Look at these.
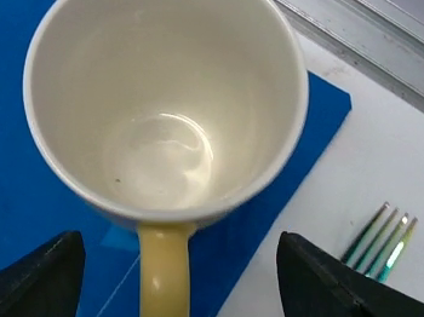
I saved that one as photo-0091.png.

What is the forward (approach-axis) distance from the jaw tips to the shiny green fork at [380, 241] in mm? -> 45
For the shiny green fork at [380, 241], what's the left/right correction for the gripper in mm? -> 98 right
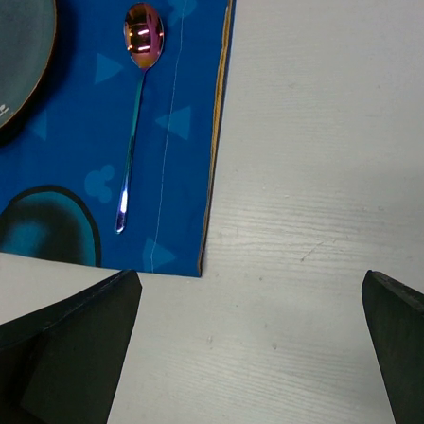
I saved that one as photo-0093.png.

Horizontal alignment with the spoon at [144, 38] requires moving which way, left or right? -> left
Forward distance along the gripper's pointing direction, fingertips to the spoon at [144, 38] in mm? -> 260
